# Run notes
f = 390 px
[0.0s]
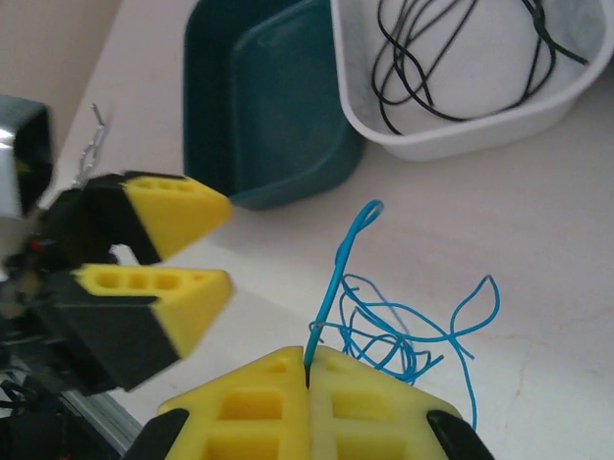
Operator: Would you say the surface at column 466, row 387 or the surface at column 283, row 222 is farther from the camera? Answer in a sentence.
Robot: Between the surface at column 283, row 222 and the surface at column 466, row 387, the one that lies farther from the camera is the surface at column 283, row 222.
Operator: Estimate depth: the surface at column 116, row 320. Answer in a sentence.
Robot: Relative to the camera, the surface at column 116, row 320 sits at a depth of 15.2 centimetres.
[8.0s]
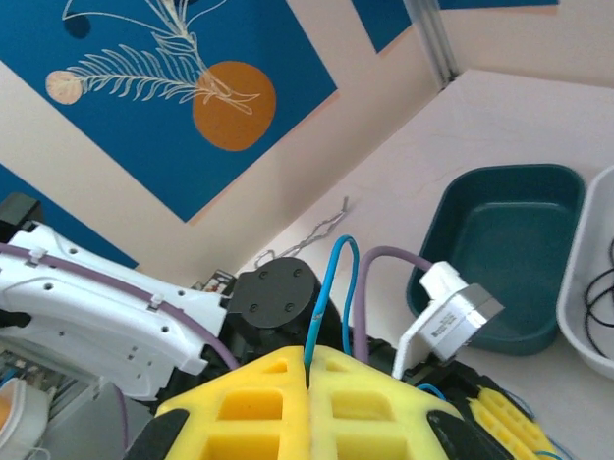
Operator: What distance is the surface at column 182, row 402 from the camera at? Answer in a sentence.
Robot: Along the camera's viewing axis, the surface at column 182, row 402 is 6.6 centimetres out.
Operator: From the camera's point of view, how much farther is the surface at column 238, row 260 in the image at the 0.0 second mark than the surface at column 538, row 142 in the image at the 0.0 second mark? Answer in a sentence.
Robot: The extra depth of the surface at column 238, row 260 in the image at the 0.0 second mark over the surface at column 538, row 142 in the image at the 0.0 second mark is 10.4 centimetres.
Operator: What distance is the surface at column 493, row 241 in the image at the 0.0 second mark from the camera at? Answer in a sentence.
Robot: Along the camera's viewing axis, the surface at column 493, row 241 in the image at the 0.0 second mark is 27.6 centimetres out.
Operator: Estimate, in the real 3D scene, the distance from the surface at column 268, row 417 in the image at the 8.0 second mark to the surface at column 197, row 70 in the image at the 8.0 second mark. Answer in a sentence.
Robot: As the crow flies, the surface at column 268, row 417 in the image at the 8.0 second mark to the surface at column 197, row 70 in the image at the 8.0 second mark is 68.5 centimetres.
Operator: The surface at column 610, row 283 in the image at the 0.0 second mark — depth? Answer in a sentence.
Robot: The distance from the camera to the surface at column 610, row 283 in the image at the 0.0 second mark is 23.9 centimetres.
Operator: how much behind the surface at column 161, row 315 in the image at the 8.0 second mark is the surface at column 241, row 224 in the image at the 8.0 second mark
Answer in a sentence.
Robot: The range offset of the surface at column 241, row 224 in the image at the 8.0 second mark beyond the surface at column 161, row 315 in the image at the 8.0 second mark is 50.9 centimetres.
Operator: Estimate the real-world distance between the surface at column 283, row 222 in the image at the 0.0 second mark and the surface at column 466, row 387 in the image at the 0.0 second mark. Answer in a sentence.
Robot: Measured in 3D, the distance from the surface at column 283, row 222 in the image at the 0.0 second mark to the surface at column 466, row 387 in the image at the 0.0 second mark is 20.1 centimetres.
